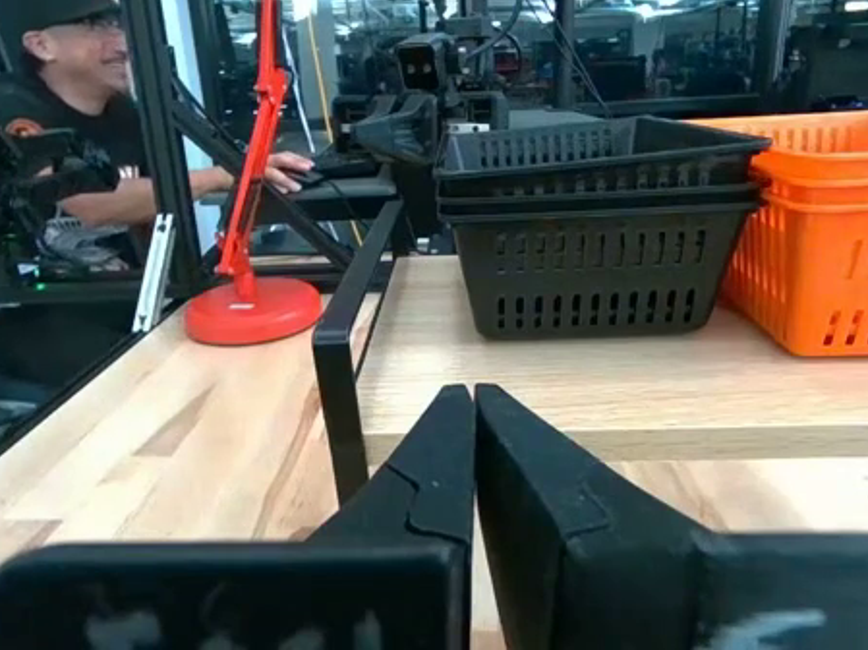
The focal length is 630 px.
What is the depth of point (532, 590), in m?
0.070
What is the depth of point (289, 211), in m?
0.772
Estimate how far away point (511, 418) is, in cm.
8.9
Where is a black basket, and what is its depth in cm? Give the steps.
Position in the image: (604, 273)
Opposite edges: (464, 280), (724, 266)
Apparent size = sqrt((724 - 464)^2 + (280 - 266)^2) = 260 px
Actual size: about 9.5 cm
Depth = focal length * actual size / apparent size = 630 * 9.5 / 260 = 23.0 cm
